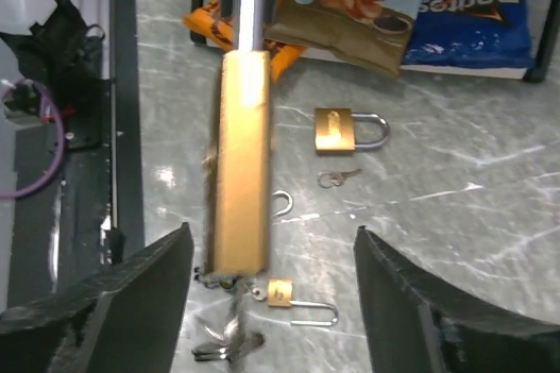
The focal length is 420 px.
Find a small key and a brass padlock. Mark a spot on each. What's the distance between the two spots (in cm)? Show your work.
Small key: pixel (327, 180), depth ≈ 53.9 cm
Brass padlock: pixel (335, 122), depth ≈ 55.6 cm
Offset across the image ≈ 7.8 cm
Depth offset = 55.6 − 53.9 = 1.7 cm
Total distance = √(offset across the image² + depth offset²) = √(7.8² + 1.7²) = 8.0 cm
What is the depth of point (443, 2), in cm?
59.3
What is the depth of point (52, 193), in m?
0.528
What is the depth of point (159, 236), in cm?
50.7
